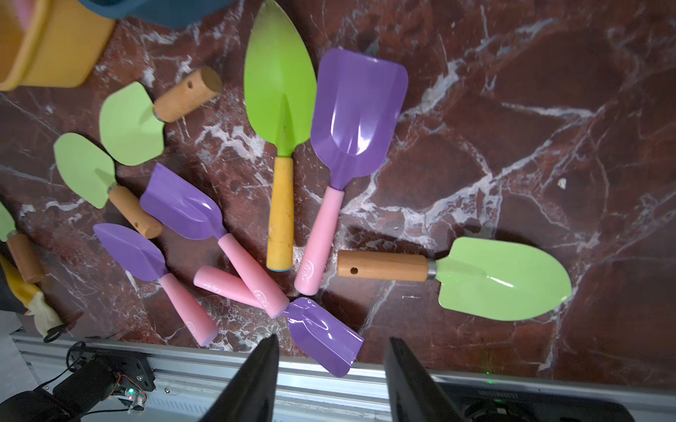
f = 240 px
the spot at x=118, y=289 distance to camera:
37.4cm
the spot at x=377, y=122 depth value:
18.9cm
the spot at x=174, y=343 or the spot at x=166, y=204 in front:
the spot at x=166, y=204
larger camera distance the spot at x=309, y=249 or the spot at x=348, y=309:
the spot at x=348, y=309
